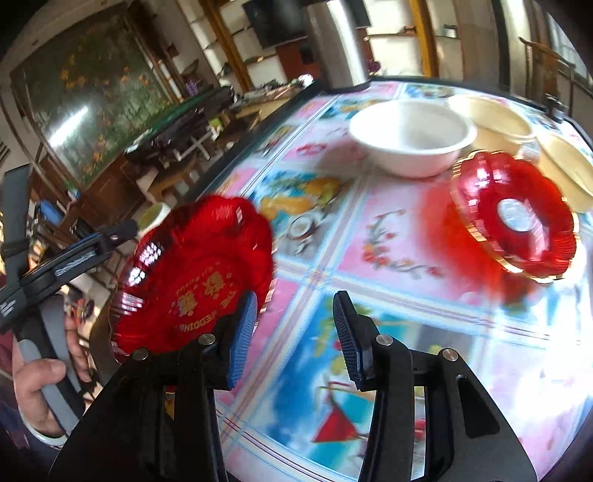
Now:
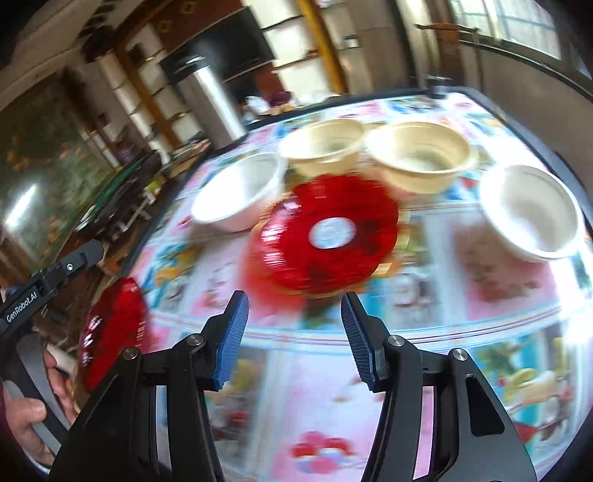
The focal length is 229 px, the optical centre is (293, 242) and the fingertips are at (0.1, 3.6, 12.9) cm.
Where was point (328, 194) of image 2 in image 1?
[512, 175]
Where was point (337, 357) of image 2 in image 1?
[535, 351]
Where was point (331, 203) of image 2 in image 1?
[514, 185]
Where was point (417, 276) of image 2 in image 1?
[576, 284]
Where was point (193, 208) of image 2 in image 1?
[351, 129]
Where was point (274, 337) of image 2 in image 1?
[478, 320]
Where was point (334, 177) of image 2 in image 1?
[517, 160]
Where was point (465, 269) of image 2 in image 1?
out of view
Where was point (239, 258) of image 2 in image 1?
[413, 210]
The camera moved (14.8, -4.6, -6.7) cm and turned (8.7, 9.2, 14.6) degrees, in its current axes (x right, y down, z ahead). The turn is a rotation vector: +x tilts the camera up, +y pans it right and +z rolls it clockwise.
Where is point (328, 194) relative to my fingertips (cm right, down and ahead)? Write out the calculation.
In image 1: (512, 175)
Lens distortion: too large to triangulate
Depth by eye ~ 27.7 cm
Right of the camera = (x - centre x) * depth / focal length = (328 - 293) * 27.7 / 229 = 4.2 cm
Down from the camera = (y - centre y) * depth / focal length = (194 - 242) * 27.7 / 229 = -5.8 cm
From the fingertips = (right, down, depth) - fingertips = (4.2, -5.8, 27.7) - (0.1, 3.6, 12.9) = (4.1, -9.4, 14.8) cm
Would the fingertips close on that exact spot? no
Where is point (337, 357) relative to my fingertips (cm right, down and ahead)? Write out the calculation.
In image 1: (535, 351)
Lens distortion: too large to triangulate
Depth by eye ~ 17.1 cm
Right of the camera ~ 3.6 cm
Down from the camera ~ 9.5 cm
From the fingertips = (right, down, depth) - fingertips = (3.6, 9.5, 17.1) - (0.1, 3.6, 12.9) = (3.5, 5.9, 4.2) cm
Would the fingertips close on that exact spot? no
